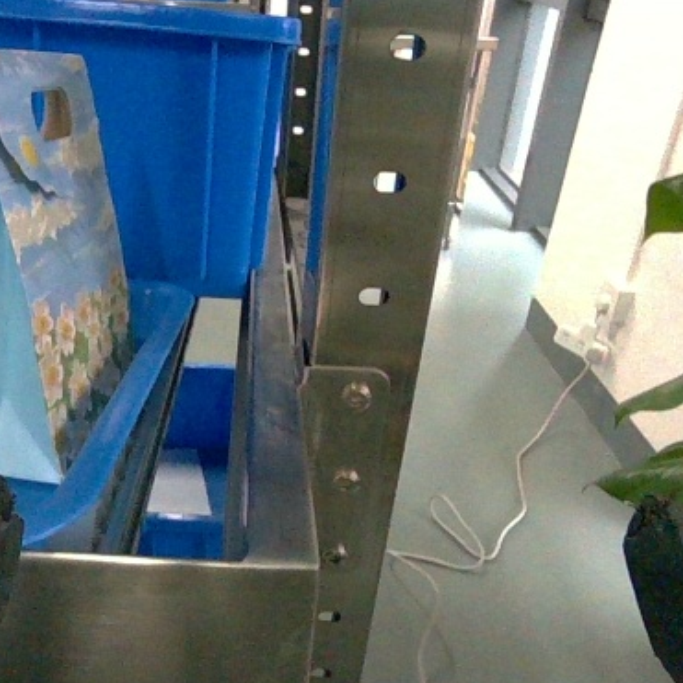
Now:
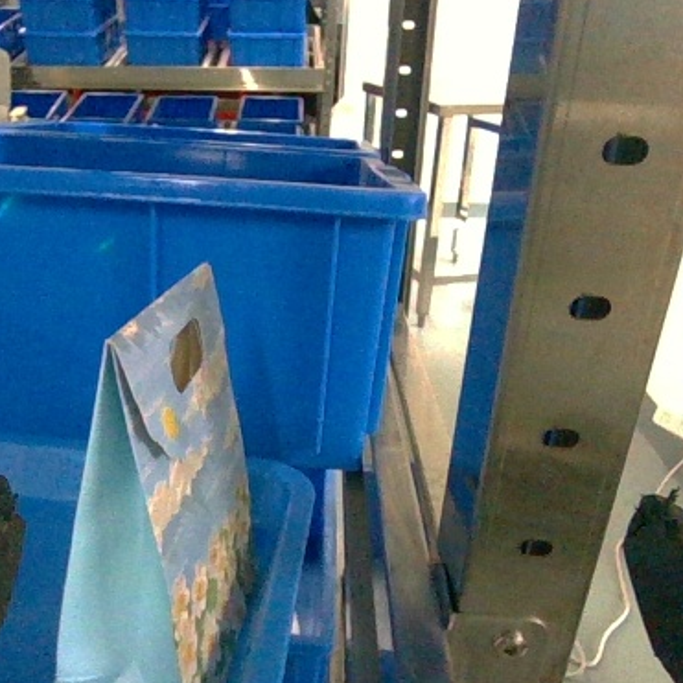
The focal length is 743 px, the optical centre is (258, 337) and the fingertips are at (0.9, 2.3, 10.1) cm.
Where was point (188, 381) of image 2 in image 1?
[54, 139]
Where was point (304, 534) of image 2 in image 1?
[180, 324]
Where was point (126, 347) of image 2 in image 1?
out of view
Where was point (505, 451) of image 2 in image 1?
[342, 197]
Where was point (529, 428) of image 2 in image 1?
[361, 172]
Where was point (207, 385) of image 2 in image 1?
[76, 155]
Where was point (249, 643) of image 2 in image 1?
[118, 395]
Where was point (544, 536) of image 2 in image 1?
[382, 284]
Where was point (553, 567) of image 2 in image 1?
[391, 316]
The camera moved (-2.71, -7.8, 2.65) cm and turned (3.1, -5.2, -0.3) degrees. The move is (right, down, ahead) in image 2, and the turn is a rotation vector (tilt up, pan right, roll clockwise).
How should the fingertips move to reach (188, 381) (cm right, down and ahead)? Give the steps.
Same point in image 1: (54, 139)
Lens distortion: small
Corrected for the turn = (54, 139) rotated by (-3.1, 5.2, 0.3) degrees = (128, 184)
Shift in y = 184 - 381 = -197 px
Pixels from centre = 184 - 337 = -153 px
Depth = (focal length · move down - pixels from centre · move ahead) / shift = (743 · (-7.8) - (-153) · 2.65) / (-197) = (-5795.4 - (-405.45)) / (-197) = -5389.95 / (-197) = 27.4 cm
Right of the camera = (x - centre x) · depth / focal length = (188 - 258) · 27.4 / 743 = -2.6 cm
Down from the camera = (y - centre y) · depth / focal length = (381 - 337) · 27.4 / 743 = 1.6 cm
From the fingertips = (right, down, depth) - fingertips = (-2.6, 1.6, 27.4) - (0.9, 2.3, 10.1) = (-3.5, -0.7, 17.3) cm
Would closing now pinch that exact spot? no
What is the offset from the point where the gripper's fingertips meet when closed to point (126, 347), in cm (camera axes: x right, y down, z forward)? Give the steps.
Same point in image 1: out of view, so can't triangulate
Estimated depth ≈ 22.2 cm
Right of the camera = (x - centre x) · depth / focal length = (126 - 258) · 22.2 / 743 = -3.9 cm
Down from the camera = (y - centre y) · depth / focal length = (347 - 337) · 22.2 / 743 = 0.3 cm
From the fingertips = (right, down, depth) - fingertips = (-3.9, 0.3, 22.2) - (0.9, 2.3, 10.1) = (-4.8, -2.0, 12.1) cm
Would closing now pinch that exact spot? no
